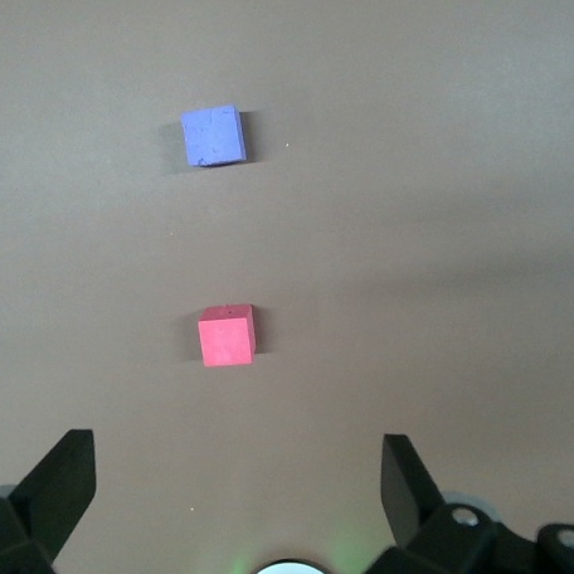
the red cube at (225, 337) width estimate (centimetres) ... 7
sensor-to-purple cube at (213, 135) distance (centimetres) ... 54
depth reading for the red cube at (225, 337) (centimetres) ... 59
